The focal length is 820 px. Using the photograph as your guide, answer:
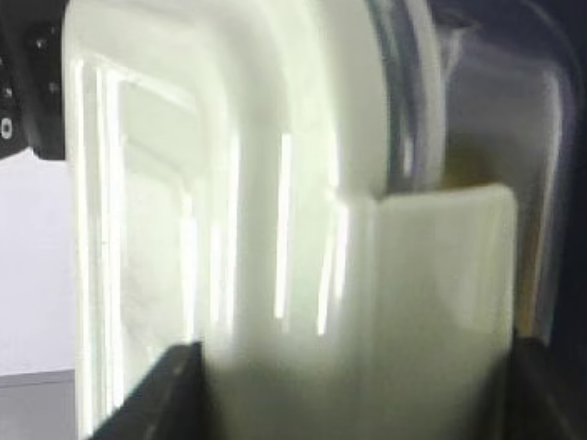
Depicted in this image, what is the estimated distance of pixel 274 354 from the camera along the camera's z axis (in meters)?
0.100

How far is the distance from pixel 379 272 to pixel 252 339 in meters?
0.020

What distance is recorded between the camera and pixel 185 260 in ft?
0.388

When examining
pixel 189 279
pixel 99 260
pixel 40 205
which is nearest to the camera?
pixel 189 279

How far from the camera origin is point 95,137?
14.5cm

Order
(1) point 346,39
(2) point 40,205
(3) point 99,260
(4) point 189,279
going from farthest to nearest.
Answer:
(2) point 40,205 → (3) point 99,260 → (4) point 189,279 → (1) point 346,39

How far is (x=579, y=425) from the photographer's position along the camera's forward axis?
0.089 m

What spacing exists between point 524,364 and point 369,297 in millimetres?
26

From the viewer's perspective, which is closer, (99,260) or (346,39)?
(346,39)

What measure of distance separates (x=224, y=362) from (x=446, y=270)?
3.2cm

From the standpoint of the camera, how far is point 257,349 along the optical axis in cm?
10.2

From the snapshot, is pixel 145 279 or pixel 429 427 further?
pixel 145 279

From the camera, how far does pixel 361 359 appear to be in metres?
0.094

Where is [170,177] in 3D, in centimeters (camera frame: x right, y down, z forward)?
(-1.8, -0.6, 12.1)

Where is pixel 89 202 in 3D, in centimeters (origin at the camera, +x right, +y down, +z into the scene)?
(-3.7, -0.3, 15.2)

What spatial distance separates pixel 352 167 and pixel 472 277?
20mm

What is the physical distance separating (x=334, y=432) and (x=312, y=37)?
46 millimetres

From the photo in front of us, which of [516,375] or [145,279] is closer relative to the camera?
[516,375]

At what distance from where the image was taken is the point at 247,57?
98 mm

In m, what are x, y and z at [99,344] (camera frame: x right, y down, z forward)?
(-0.036, 0.023, 0.158)

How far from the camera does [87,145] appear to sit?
0.148 metres

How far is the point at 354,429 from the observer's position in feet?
0.315

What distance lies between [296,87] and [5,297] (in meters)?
0.733
